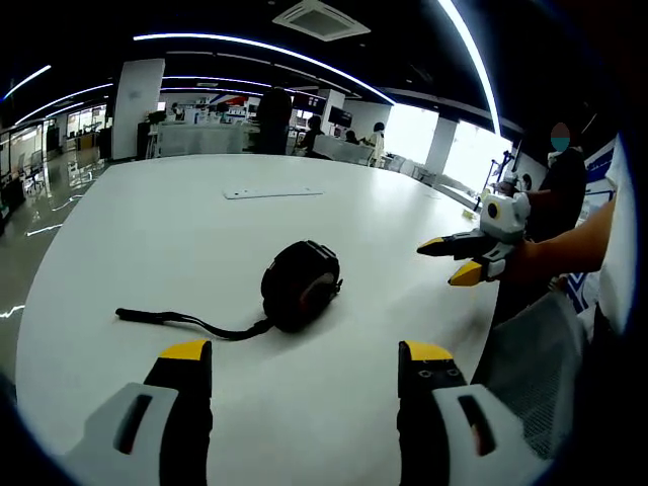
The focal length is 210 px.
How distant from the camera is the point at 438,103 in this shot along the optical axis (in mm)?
4067

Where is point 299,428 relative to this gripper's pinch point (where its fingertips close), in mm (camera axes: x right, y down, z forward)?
(-17, 93, 12)

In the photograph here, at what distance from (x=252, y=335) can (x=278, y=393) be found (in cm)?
6.8

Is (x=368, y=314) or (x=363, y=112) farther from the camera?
(x=363, y=112)

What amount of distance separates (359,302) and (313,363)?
0.387 ft

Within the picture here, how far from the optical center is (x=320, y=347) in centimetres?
20.6

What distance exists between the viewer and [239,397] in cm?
14.0

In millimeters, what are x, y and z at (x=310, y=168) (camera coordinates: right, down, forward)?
(-25, -364, 952)

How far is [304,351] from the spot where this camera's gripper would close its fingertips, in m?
0.098

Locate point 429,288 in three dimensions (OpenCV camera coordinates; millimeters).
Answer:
(208, 77, 342)

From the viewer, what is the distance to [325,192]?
0.670 m

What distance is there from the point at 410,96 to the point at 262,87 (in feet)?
14.561

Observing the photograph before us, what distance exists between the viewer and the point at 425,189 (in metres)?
1.434

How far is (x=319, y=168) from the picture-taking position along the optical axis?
100.3 cm

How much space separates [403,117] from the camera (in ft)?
16.692

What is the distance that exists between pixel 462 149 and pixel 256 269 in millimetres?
5859

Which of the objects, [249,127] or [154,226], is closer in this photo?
[154,226]

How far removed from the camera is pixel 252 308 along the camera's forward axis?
230 mm

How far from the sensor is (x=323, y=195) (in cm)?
63.4

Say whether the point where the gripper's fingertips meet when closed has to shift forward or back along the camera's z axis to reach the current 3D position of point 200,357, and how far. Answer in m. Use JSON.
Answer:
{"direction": "back", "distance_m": 0.035}

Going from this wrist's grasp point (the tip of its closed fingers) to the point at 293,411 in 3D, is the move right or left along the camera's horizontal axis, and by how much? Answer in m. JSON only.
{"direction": "left", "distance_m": 0.023}

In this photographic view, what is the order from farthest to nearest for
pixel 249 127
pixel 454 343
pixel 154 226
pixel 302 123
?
1. pixel 302 123
2. pixel 249 127
3. pixel 154 226
4. pixel 454 343

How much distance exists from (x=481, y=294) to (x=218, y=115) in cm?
568.8

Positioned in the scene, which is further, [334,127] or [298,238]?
[334,127]

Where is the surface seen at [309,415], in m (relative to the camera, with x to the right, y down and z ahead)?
(-0.005, 0.146, 0.140)

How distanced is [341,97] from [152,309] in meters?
7.471

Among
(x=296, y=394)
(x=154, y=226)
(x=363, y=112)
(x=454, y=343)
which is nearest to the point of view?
(x=296, y=394)
